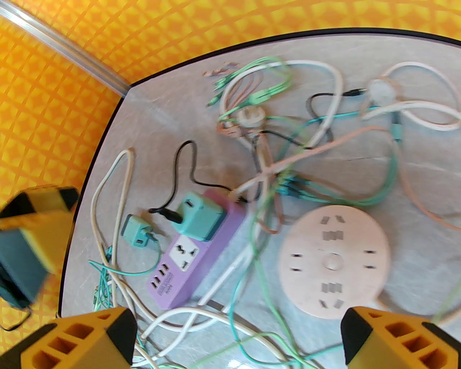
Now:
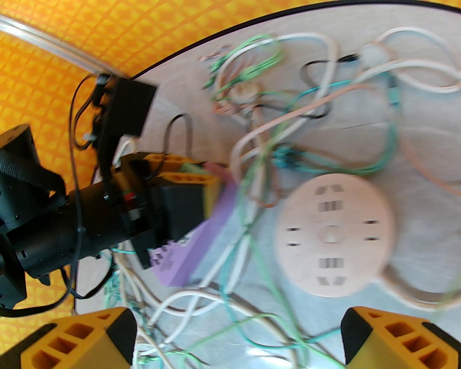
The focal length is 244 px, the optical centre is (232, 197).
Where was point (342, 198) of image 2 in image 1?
[344, 229]
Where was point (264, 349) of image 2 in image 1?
[261, 365]
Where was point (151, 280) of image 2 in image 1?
[146, 294]
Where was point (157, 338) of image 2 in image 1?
[149, 351]
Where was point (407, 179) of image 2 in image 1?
[403, 212]
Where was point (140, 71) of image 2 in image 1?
[140, 79]
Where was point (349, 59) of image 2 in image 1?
[355, 93]
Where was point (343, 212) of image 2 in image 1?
[344, 242]
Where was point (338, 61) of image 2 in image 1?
[344, 94]
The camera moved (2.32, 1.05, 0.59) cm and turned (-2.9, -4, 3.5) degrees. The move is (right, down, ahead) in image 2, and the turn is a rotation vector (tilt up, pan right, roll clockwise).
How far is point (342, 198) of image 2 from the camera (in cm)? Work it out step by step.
In image 1: (344, 229)
Lens distortion: too large to triangulate
Depth ≈ 17.9 cm
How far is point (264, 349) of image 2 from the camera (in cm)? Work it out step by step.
In image 1: (261, 365)
Lens distortion: too large to triangulate
Depth ≈ 20.9 cm
